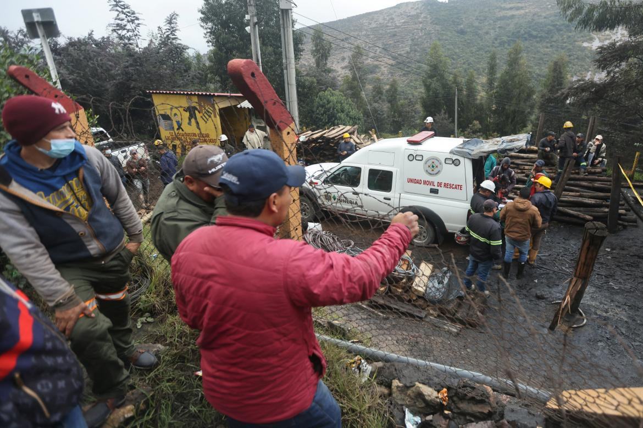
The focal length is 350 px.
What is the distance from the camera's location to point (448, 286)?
5.01 m

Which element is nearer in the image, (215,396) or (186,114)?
(215,396)

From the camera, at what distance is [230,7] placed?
69.9 feet

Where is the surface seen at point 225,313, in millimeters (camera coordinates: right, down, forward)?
(-330, 342, 1208)

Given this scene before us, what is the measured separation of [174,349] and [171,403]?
1.53ft

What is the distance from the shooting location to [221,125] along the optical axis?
13.5 metres

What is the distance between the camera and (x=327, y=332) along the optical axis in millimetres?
3256

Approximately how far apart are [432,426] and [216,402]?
5.36ft

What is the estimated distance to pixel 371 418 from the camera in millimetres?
2205

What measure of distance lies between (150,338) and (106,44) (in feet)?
60.5

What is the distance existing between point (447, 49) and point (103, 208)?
6269 centimetres

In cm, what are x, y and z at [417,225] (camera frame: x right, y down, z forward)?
(45, 6, 164)

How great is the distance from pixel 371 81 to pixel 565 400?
49.6m

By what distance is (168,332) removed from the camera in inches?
111

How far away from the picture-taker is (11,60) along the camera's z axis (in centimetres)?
307

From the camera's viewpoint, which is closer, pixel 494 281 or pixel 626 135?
pixel 494 281

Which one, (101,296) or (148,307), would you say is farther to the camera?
(148,307)

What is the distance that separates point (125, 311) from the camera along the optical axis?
2.33 metres

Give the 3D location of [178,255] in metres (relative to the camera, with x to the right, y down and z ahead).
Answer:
(-0.55, 0.16, 1.35)

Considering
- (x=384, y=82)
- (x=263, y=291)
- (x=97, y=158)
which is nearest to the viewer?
(x=263, y=291)

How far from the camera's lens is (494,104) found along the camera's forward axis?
86.1 ft

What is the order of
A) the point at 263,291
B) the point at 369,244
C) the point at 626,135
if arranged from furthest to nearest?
the point at 626,135 > the point at 369,244 > the point at 263,291

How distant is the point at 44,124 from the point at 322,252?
1.53 metres
